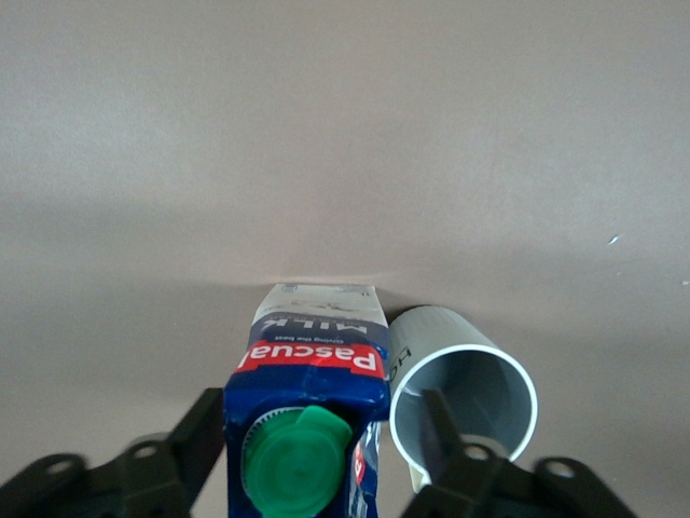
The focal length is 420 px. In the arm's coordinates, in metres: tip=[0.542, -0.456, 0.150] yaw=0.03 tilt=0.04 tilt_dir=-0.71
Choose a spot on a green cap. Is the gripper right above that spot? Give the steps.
Green cap: pixel (293, 461)
Spot straight below the gripper: (322, 421)
Offset right in the image ≈ -0.008 m
Offset up in the image ≈ 0.002 m
Image right, in the arm's axes = (cos(yaw), sin(yaw)) = (cos(0.03), sin(0.03)) = (1.000, 0.030)
Image up, in the arm's axes = (-sin(yaw), cos(yaw)) = (-0.030, 1.000)
Move = offset right * image right + offset up * image up = -0.008 * (1.000, 0.030) + 0.002 * (-0.030, 1.000) = (-0.008, 0.002) m
New position = tip + move = (0.542, -0.456) + (-0.008, 0.002) = (0.534, -0.454) m
Distance to move = sqrt((-0.008)^2 + 0.002^2) = 0.008 m
Lined up (within 0.02 m)? 0.008 < 0.02, so yes
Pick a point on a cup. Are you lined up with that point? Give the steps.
Cup: pixel (439, 351)
Spot straight below the gripper: (322, 421)
Offset right in the image ≈ 0.061 m
Offset up in the image ≈ 0.007 m
Image right, in the arm's axes = (cos(yaw), sin(yaw)) = (cos(0.03), sin(0.03)) = (1.000, 0.030)
Image up, in the arm's axes = (-sin(yaw), cos(yaw)) = (-0.030, 1.000)
Move = offset right * image right + offset up * image up = 0.061 * (1.000, 0.030) + 0.007 * (-0.030, 1.000) = (0.061, 0.009) m
New position = tip + move = (0.542, -0.456) + (0.061, 0.009) = (0.603, -0.447) m
Distance to move = sqrt(0.061^2 + 0.009^2) = 0.062 m
Lined up (within 0.02 m)? 0.062 >= 0.02, so no
